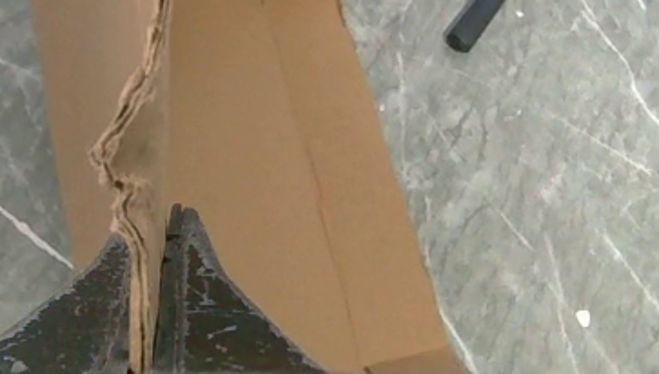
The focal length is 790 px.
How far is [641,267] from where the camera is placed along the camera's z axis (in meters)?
0.550

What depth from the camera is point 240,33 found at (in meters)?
0.473

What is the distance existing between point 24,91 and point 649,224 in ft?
1.389

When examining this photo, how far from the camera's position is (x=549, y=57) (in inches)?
23.14

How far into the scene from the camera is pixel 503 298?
522mm

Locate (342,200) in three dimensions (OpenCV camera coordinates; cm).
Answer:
(0.6, 0.7, 47.0)

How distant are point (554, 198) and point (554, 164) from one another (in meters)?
0.025

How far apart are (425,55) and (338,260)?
7.27 inches

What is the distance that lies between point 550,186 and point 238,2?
9.55 inches

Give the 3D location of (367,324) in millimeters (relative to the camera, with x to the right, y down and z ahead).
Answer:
(19, 75, 451)

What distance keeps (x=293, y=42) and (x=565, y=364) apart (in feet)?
0.850

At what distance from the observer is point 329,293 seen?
1.465ft

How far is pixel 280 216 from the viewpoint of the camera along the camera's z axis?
0.445 metres

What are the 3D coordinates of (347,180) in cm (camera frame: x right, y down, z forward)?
(0.9, -0.4, 47.6)

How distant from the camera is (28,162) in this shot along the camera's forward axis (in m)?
0.477

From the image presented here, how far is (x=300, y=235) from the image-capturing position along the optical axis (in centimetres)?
44.9

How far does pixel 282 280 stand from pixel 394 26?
225 mm

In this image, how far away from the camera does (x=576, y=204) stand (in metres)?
0.554
